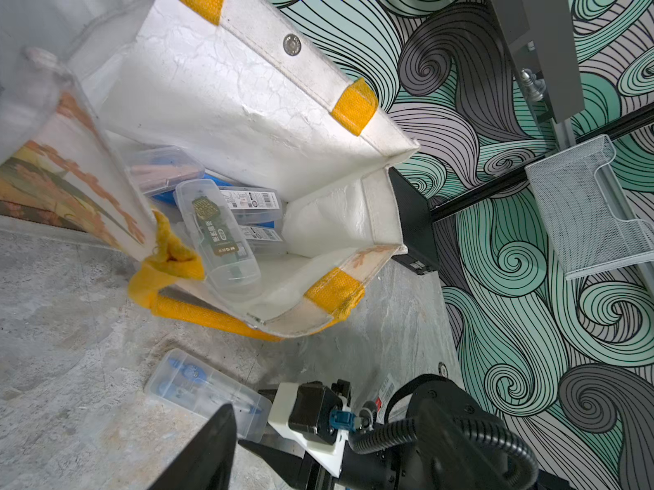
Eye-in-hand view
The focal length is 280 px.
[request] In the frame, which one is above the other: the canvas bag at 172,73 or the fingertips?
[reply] In the frame, the canvas bag at 172,73 is above the fingertips.
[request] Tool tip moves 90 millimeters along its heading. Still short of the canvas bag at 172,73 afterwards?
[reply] Yes.
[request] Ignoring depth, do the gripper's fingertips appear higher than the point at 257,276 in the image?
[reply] No.
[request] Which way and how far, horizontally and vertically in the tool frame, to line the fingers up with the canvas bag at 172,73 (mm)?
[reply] Move the gripper 110 millimeters to the left and 106 millimeters up.
